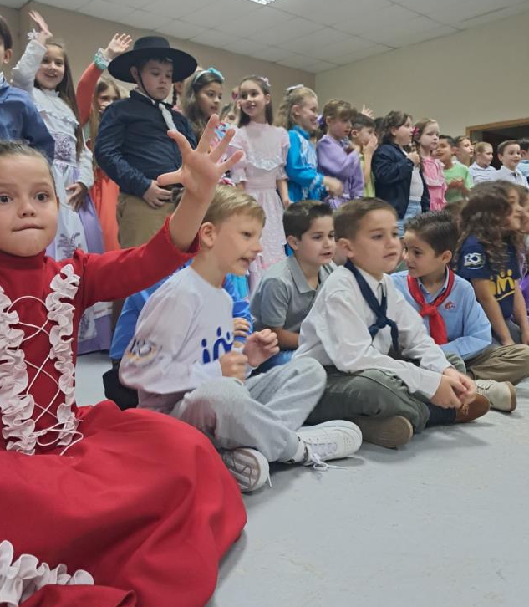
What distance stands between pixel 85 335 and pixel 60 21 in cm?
443

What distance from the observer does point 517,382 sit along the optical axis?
2.39m

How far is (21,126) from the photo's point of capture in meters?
2.19

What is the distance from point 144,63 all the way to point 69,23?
429 cm

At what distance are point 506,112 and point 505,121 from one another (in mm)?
103

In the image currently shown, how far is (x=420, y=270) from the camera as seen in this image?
228 cm

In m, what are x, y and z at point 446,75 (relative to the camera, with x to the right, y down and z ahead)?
(2.24, -2.81, 7.52)

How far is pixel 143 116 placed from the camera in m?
2.55

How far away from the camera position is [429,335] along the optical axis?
208 cm

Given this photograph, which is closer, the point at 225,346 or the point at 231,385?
the point at 231,385

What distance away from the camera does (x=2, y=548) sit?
2.63ft

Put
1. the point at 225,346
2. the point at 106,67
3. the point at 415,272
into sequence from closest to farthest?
the point at 225,346 < the point at 415,272 < the point at 106,67

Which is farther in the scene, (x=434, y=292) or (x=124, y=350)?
(x=434, y=292)

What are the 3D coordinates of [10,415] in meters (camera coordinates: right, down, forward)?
(-0.43, 0.19, 1.01)

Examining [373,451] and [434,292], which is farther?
[434,292]

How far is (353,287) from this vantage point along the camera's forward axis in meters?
1.83

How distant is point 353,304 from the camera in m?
1.77

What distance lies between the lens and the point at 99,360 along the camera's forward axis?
114 inches

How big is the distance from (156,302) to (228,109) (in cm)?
296

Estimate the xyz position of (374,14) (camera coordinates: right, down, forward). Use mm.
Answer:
(1213, -3176, 6717)

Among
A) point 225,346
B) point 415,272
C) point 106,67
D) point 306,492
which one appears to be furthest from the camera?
point 106,67

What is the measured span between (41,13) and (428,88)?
15.1 feet

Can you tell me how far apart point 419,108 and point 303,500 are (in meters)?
7.39
